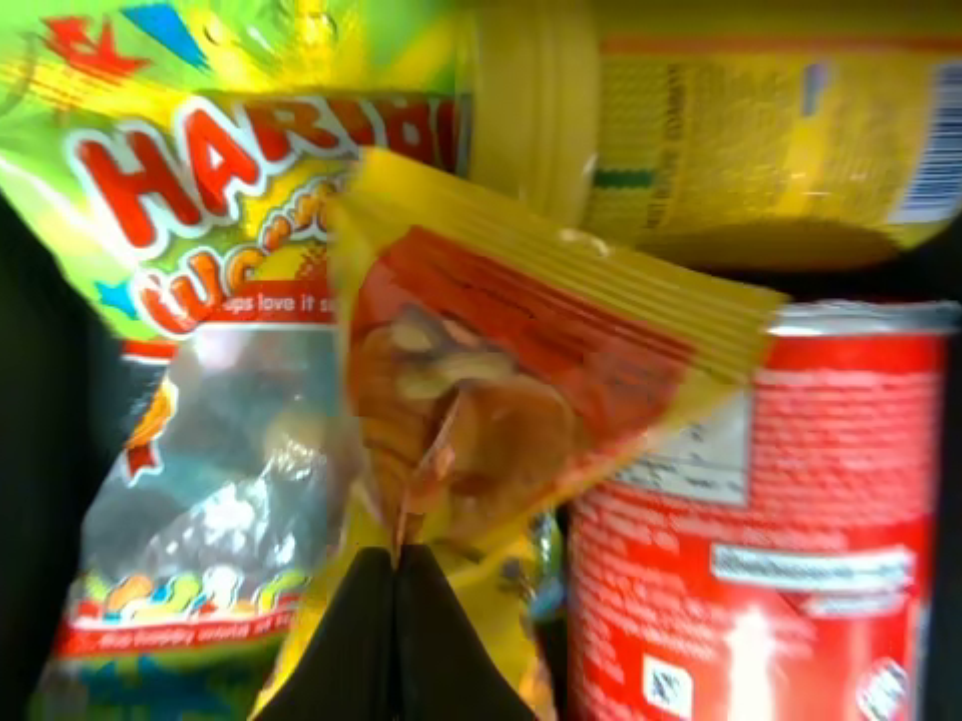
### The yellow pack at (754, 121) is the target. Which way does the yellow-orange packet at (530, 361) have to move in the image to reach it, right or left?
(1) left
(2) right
2

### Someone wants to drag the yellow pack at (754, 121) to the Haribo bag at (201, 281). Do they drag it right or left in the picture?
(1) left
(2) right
1

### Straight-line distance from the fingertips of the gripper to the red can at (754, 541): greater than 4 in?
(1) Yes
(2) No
2

